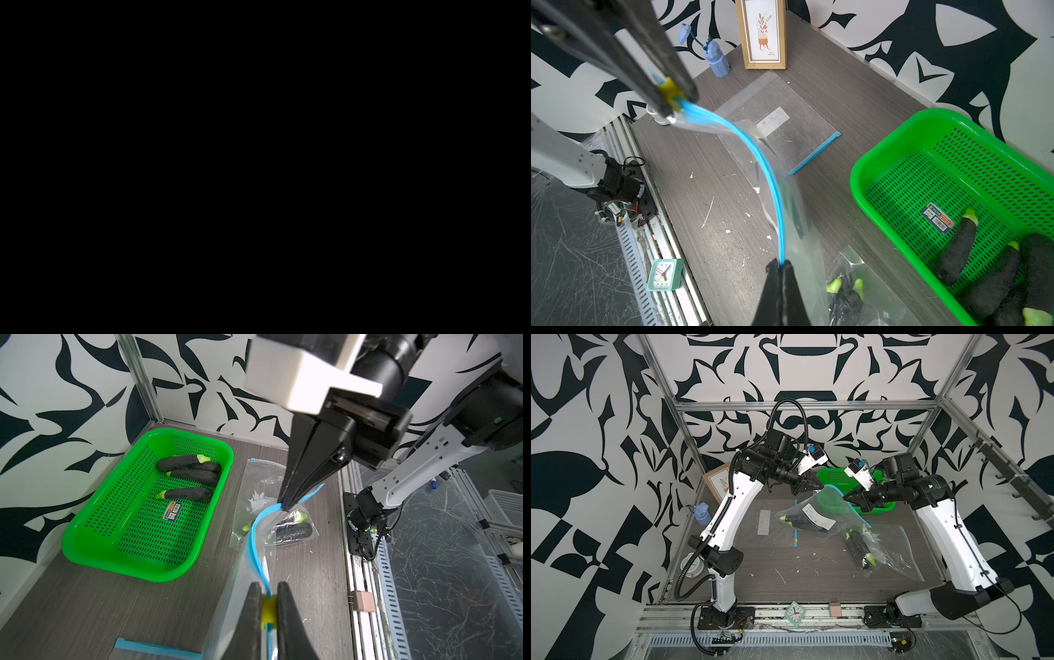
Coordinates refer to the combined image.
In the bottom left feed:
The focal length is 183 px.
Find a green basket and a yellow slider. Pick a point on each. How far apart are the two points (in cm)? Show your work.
Green basket: pixel (85, 537), depth ≈ 37.4 cm
Yellow slider: pixel (269, 609), depth ≈ 8.2 cm
Difference across the image ≈ 37.6 cm
Depth difference = 37.4 - 8.2 = 29.2 cm
Straight-line distance = √(difference across the image² + depth difference²) = √(37.6² + 29.2²) = 47.6 cm
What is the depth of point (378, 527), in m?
0.575
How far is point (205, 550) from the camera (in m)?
0.472
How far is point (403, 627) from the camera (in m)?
0.437
